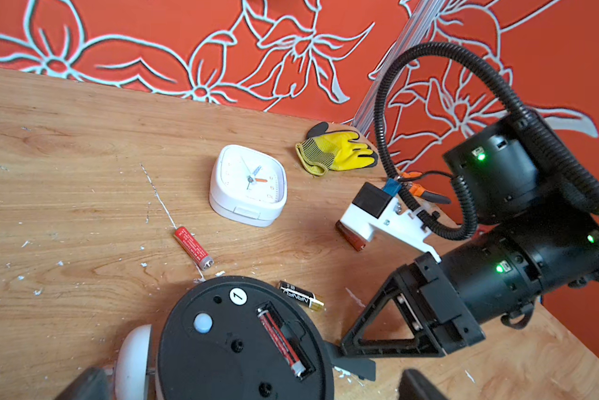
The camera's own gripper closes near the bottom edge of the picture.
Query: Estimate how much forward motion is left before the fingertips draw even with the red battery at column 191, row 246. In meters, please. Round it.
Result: 0.20 meters.
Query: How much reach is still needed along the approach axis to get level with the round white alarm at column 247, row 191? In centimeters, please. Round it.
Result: 28 centimeters.
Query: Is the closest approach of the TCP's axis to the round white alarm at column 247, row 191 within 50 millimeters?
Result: Nope.
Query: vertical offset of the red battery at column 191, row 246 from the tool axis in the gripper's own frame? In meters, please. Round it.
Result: 0.08 meters down.
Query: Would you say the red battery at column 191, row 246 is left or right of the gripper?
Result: Left.
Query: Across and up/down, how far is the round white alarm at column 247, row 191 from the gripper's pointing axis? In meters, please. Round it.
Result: 0.02 meters to the left; 0.07 meters down.
